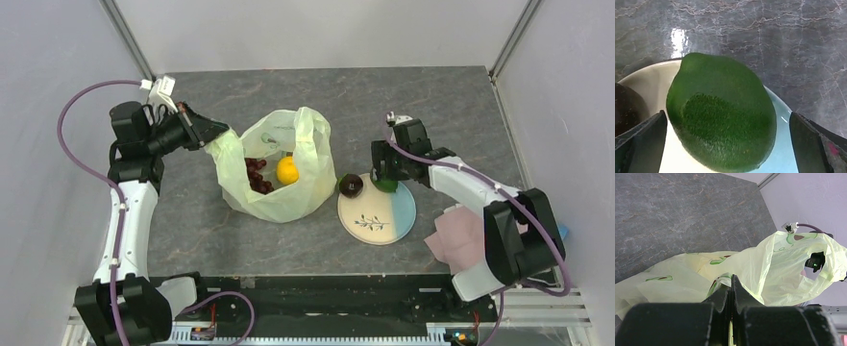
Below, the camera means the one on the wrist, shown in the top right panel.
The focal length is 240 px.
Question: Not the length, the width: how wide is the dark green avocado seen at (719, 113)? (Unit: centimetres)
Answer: Close to 6.8 centimeters.

